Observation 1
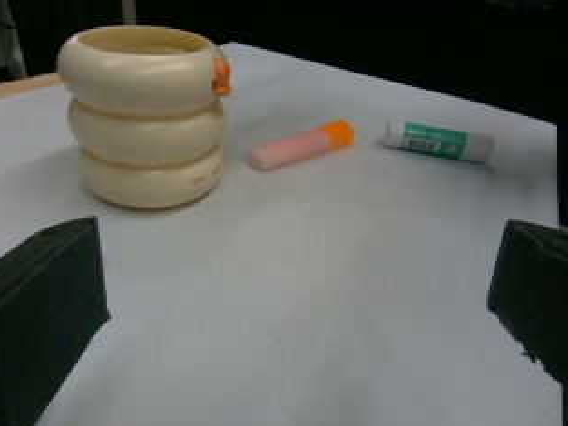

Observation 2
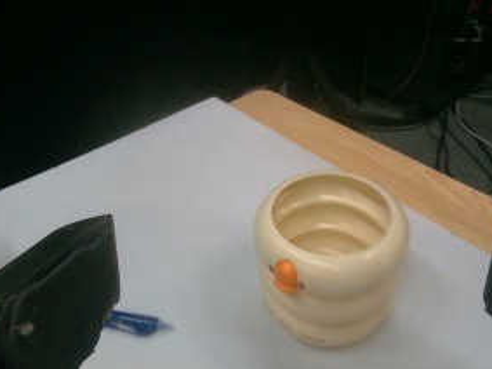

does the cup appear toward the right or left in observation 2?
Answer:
right
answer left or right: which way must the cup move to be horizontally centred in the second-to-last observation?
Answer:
right
